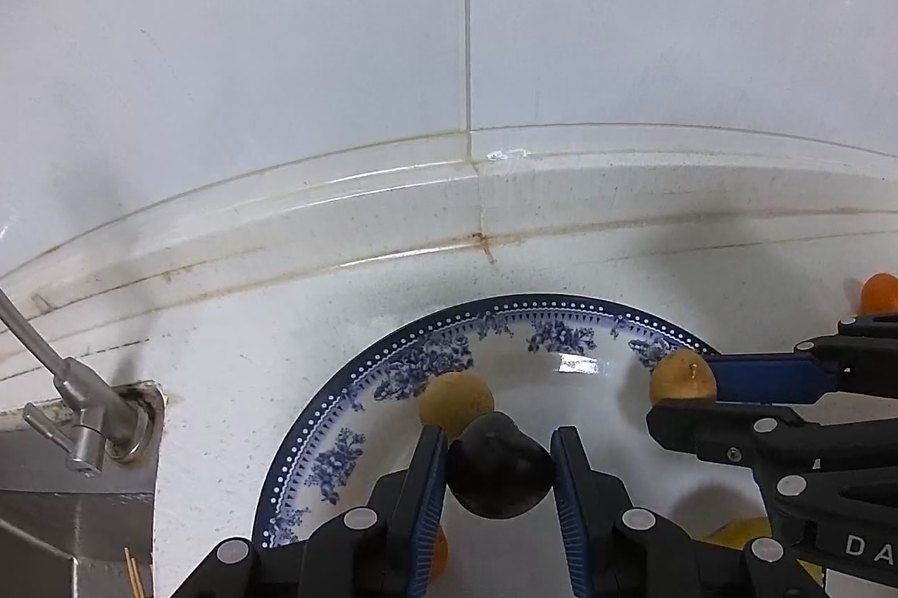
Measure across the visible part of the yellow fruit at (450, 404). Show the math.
Physical size ≈ 2.8 cm
Opposite edges: (423, 425), (483, 379)
Size in pixels = √((483 - 423)² + (425 - 379)²) = 76 px
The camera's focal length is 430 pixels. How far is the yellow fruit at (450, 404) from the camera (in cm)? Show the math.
Depth = focal length · physical size / size in pixels = 430 · 2.8 / 76 = 15.8 cm
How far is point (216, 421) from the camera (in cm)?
16.7
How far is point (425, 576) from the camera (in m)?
0.076
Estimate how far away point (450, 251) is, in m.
0.235
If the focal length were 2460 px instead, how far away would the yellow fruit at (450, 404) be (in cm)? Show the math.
Depth = focal length · physical size / size in pixels = 2460 · 2.8 / 76 = 90.6 cm
